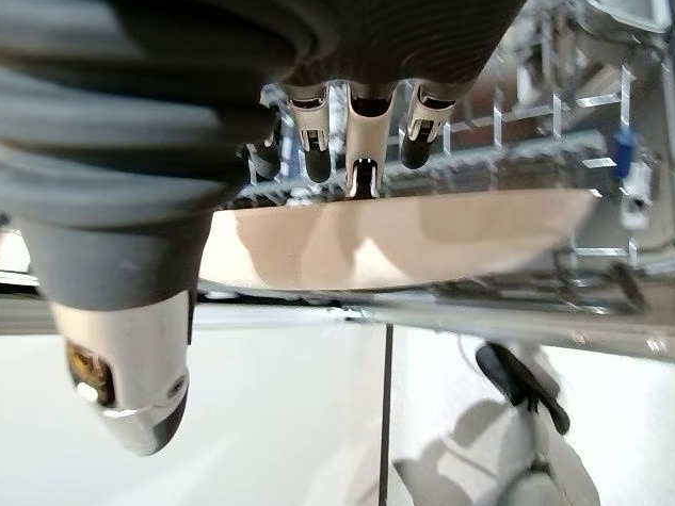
**Question:** Is it the surface at x=77, y=312 or the surface at x=479, y=390 that's closer to the camera? Tell me briefly.
**Answer:** The surface at x=77, y=312 is closer to the camera.

**Question:** Is the surface at x=477, y=206 further back in the scene than the surface at x=105, y=392? Answer yes or no.
**Answer:** yes

**Question:** Say how far the surface at x=477, y=206 is from the surface at x=105, y=392. Measure in centimeters. Roughly is fine. Tell me briefly.
**Answer:** Roughly 9 centimeters.

